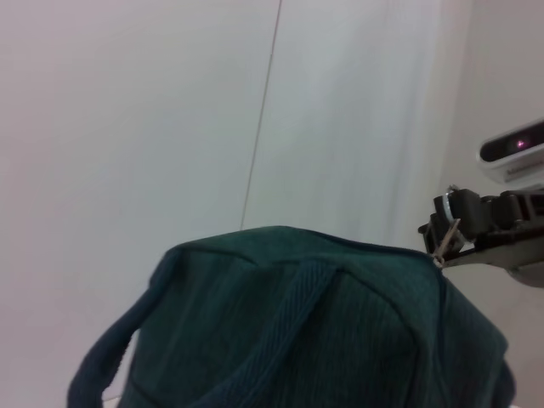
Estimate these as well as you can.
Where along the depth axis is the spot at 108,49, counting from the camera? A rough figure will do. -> Approx. 44 centimetres
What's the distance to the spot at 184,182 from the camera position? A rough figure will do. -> Approx. 55 centimetres
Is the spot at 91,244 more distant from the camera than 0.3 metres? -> Yes
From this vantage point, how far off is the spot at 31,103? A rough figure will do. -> Approx. 39 centimetres
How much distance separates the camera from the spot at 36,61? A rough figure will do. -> Approx. 38 centimetres
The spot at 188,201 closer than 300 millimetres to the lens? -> No
